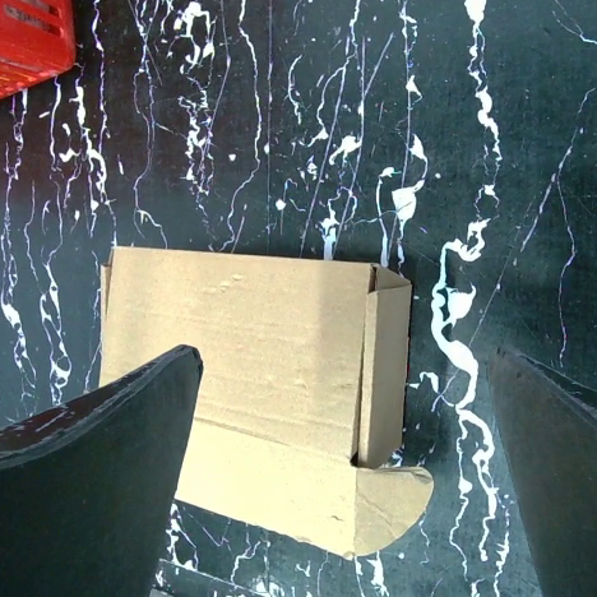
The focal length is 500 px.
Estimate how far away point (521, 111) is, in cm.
24.5
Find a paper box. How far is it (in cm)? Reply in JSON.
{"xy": [301, 338], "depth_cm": 24.1}
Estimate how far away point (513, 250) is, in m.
0.25
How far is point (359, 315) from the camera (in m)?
0.23
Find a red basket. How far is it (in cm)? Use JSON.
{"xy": [4, 35], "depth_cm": 31.7}
